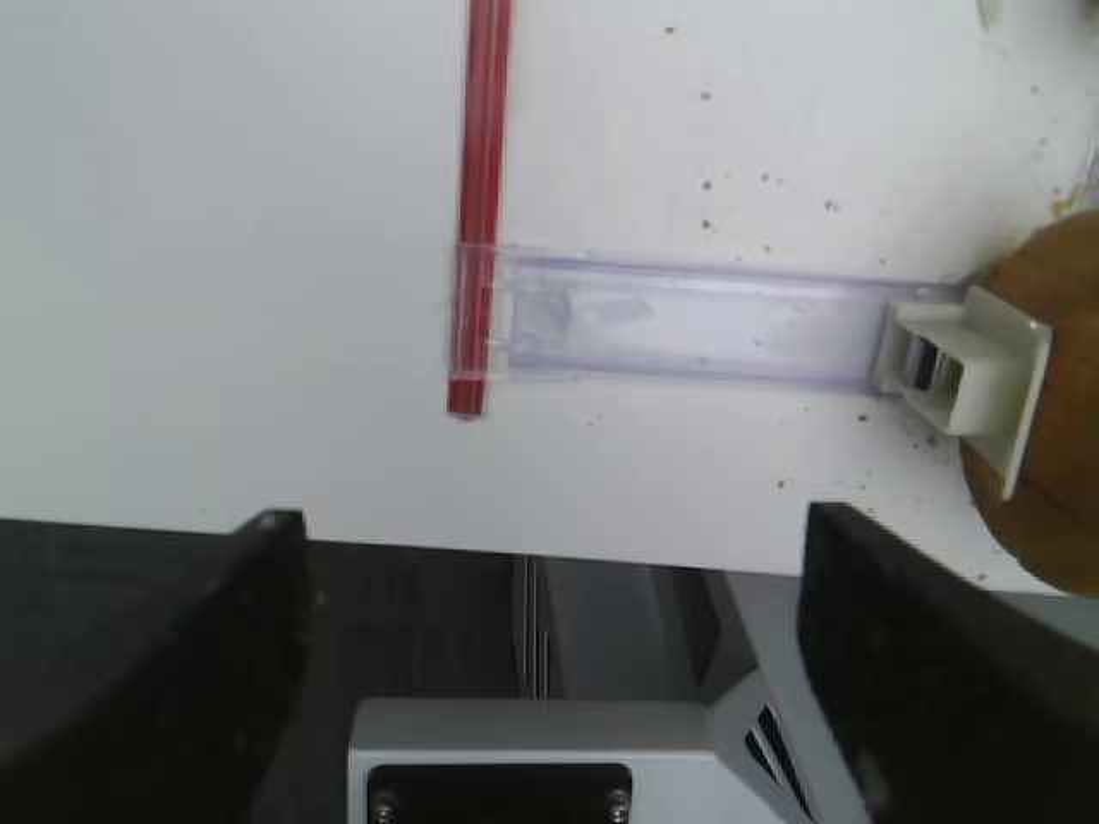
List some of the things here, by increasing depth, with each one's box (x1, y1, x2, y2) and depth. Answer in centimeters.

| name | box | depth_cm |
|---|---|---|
| brown round object | [962, 213, 1099, 597] | 19.5 |
| red pencil | [448, 0, 513, 417] | 22.0 |

